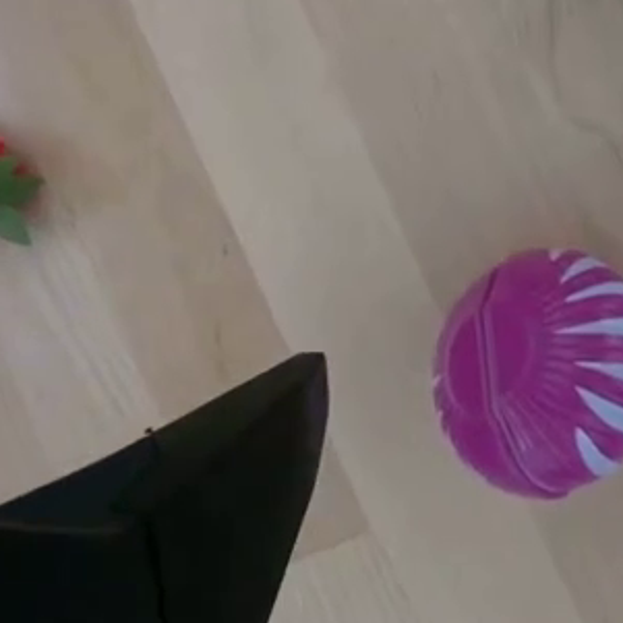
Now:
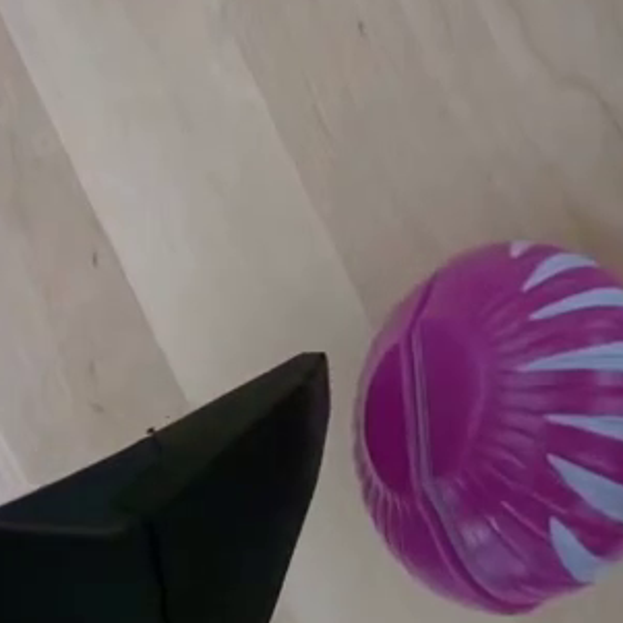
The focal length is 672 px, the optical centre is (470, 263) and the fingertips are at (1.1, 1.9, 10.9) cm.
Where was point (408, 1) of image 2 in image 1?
[472, 65]
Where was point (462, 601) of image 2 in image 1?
[513, 487]
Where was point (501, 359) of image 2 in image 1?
[544, 326]
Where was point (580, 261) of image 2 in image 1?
[596, 263]
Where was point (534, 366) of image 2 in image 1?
[566, 331]
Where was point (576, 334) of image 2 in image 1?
[594, 311]
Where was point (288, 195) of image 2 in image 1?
[375, 204]
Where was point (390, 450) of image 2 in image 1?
[467, 383]
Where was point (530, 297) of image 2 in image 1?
[565, 286]
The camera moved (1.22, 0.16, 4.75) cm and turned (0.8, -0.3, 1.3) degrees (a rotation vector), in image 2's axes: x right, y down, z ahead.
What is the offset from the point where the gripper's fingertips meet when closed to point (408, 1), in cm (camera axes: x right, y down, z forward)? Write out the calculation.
In image 1: (472, 65)
Lens distortion: small
Corrected for the turn = (472, 65) rotated by (-0.8, 0.3, -1.3) degrees = (471, 75)
Parallax in y = 75 - 1 = 74 px
Pixels from centre = 75 - 263 = -188 px
Depth = (focal length × move down - pixels from centre × move ahead) / parallax = (672 × 0.16 - (-188) × 4.75) / 74 = (107.52 - (-893)) / 74 = 1000.52 / 74 = 13.5 cm
Right of the camera = (x - centre x) × depth / focal length = (408 - 470) × 13.5 / 672 = -1.2 cm
Down from the camera = (y - centre y) × depth / focal length = (1 - 263) × 13.5 / 672 = -5.3 cm
Offset = (right, down, depth) - fingertips = (-1.2, -5.3, 13.5) - (1.1, 1.9, 10.9) = (-2.3, -7.2, 2.6) cm
Between the fingers? no
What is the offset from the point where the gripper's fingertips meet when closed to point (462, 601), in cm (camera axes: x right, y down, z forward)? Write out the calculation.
In image 1: (513, 487)
Lens distortion: small
Corrected for the turn = (513, 487) rotated by (-0.8, 0.3, -1.3) degrees = (522, 496)
Parallax in y = 496 - 601 = -105 px
Pixels from centre = 496 - 263 = 233 px
Depth = (focal length × move down - pixels from centre × move ahead) / parallax = (672 × 0.16 - 233 × 4.75) / (-105) = (107.52 - 1106.75) / (-105) = -999.23 / (-105) = 9.5 cm
Right of the camera = (x - centre x) × depth / focal length = (462 - 470) × 9.5 / 672 = -0.1 cm
Down from the camera = (y - centre y) × depth / focal length = (601 - 263) × 9.5 / 672 = 4.8 cm
Offset = (right, down, depth) - fingertips = (-0.1, 4.8, 9.5) - (1.1, 1.9, 10.9) = (-1.2, 2.9, -1.4) cm
Between the fingers? no
